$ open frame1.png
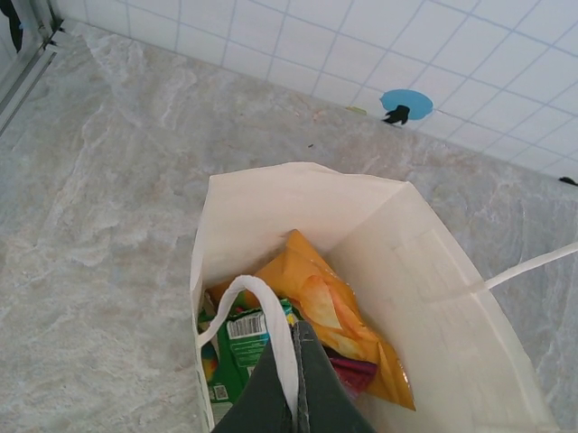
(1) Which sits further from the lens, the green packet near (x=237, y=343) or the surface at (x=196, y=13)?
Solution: surface at (x=196, y=13)
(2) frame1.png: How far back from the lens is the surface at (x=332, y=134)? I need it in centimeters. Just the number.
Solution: 55.3
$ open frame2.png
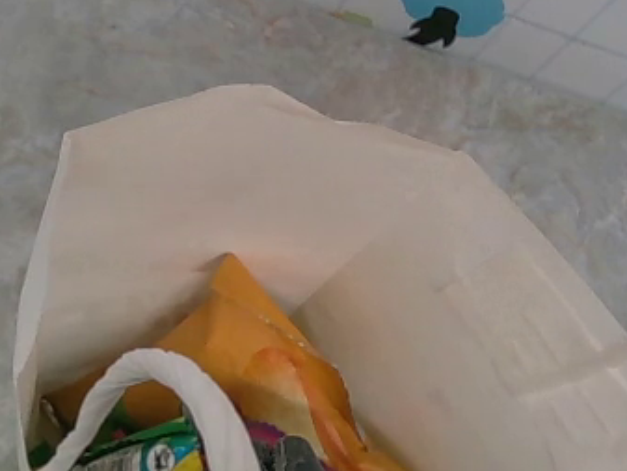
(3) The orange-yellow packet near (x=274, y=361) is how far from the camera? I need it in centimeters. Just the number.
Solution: 27.8
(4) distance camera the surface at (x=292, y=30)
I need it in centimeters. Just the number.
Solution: 56.6
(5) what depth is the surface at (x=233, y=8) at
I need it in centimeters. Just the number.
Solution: 55.3
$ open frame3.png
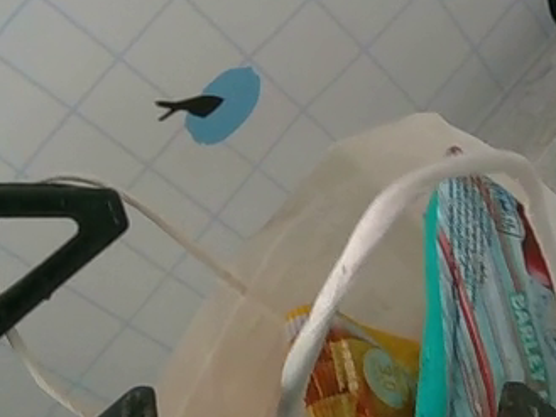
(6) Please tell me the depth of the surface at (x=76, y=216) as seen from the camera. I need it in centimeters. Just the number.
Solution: 21.7
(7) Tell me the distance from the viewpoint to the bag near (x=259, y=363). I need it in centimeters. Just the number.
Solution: 29.1
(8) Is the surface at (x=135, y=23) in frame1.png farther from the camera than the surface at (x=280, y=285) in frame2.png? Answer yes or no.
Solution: Yes.
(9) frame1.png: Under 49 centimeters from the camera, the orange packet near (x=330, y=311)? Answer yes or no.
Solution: Yes.
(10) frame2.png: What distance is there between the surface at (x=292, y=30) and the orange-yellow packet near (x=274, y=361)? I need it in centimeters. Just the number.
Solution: 35.5
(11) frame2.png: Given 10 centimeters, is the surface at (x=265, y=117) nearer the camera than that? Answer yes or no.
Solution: No.
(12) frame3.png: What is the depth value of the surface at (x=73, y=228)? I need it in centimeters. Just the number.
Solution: 60.5
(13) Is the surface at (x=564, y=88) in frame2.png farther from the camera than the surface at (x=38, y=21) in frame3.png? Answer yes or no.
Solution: Yes.
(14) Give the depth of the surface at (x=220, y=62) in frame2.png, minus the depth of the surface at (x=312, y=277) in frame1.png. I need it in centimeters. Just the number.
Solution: 26.5
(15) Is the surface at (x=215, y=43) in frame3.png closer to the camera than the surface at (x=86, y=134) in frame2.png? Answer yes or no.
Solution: No.
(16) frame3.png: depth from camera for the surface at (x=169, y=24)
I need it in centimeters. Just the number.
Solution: 56.9
